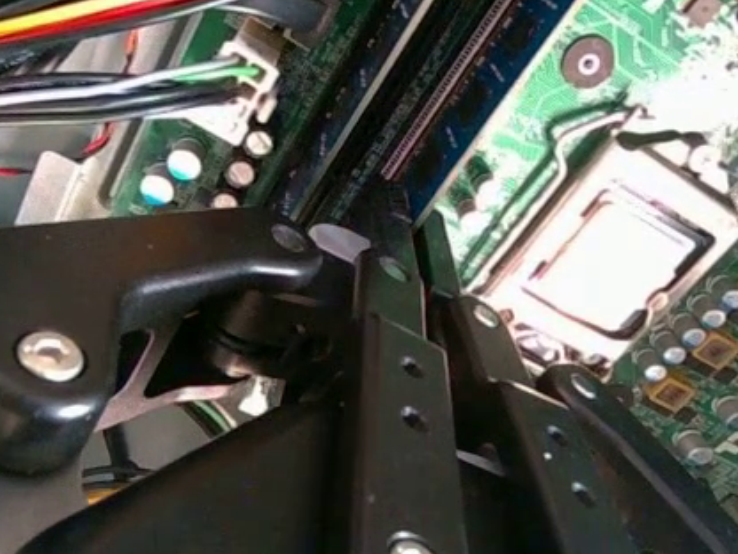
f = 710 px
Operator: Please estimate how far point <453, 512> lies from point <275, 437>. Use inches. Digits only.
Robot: 0.9
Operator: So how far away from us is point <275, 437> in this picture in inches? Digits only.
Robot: 3.3
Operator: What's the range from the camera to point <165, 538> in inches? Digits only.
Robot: 2.6
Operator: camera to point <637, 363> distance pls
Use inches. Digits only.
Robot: 8.0
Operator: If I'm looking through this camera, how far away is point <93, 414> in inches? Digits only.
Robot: 2.8
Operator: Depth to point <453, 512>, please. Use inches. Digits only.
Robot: 3.0
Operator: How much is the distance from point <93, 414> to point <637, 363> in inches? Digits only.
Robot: 6.7
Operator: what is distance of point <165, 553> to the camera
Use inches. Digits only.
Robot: 2.5
